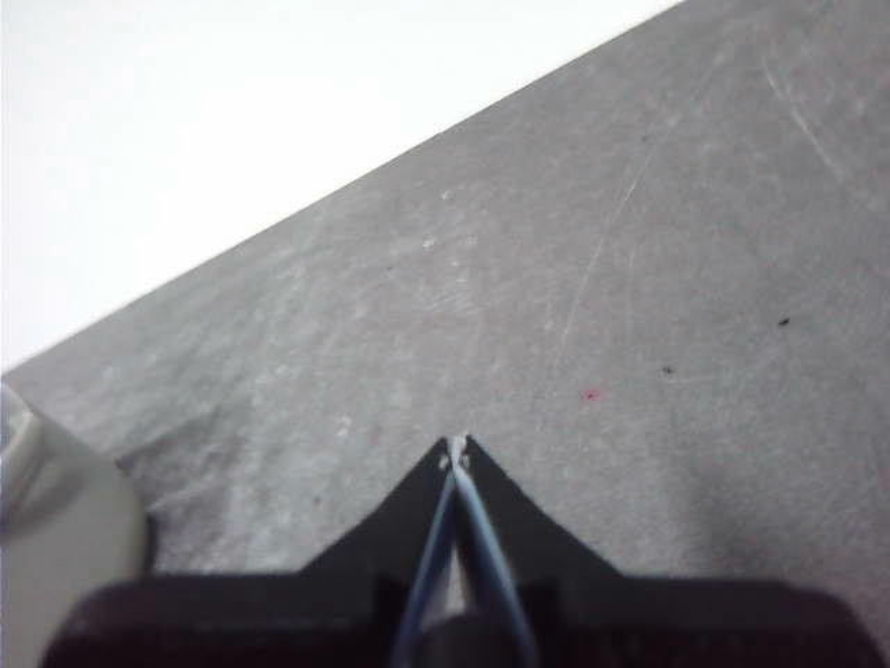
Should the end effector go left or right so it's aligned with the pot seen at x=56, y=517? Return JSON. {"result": "left"}
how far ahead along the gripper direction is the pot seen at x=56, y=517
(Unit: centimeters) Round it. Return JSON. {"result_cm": 14}
